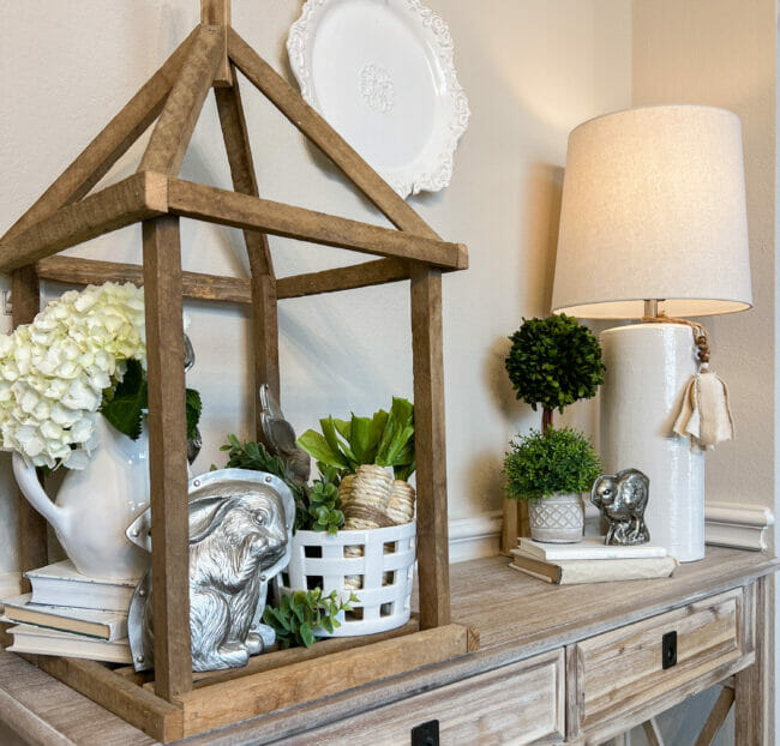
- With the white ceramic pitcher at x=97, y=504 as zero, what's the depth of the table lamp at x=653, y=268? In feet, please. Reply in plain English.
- Looks like 1.6ft.
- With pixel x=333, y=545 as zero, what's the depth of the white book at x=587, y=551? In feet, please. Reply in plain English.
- Looks like 1.1ft.
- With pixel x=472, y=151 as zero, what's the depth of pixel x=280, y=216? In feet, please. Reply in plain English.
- Looks like -2.2ft.
